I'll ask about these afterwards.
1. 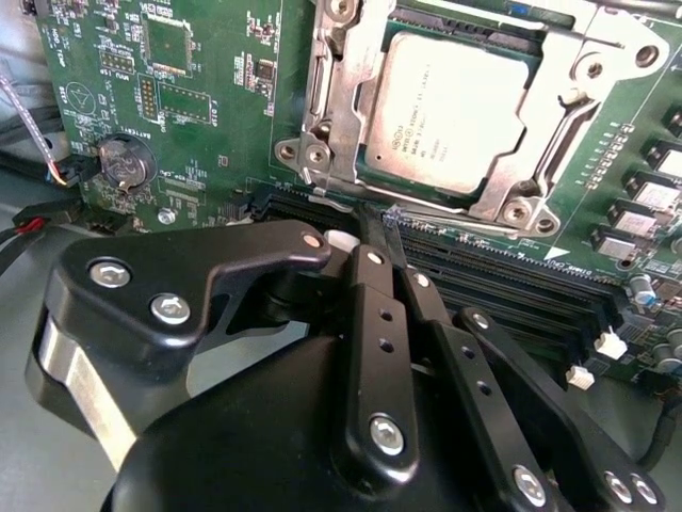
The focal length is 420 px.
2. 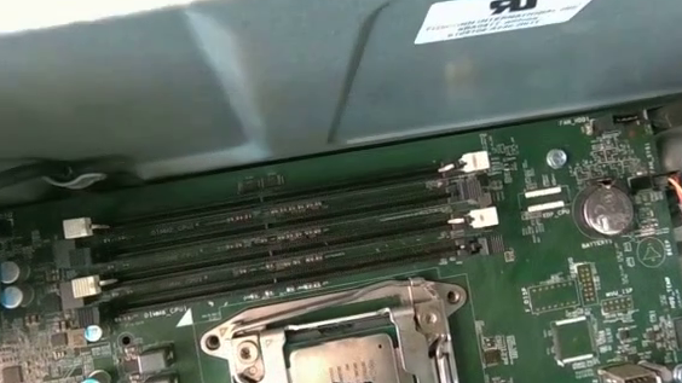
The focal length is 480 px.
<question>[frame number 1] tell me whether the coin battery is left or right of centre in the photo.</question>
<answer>left</answer>
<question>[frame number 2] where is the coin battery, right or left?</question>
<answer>right</answer>
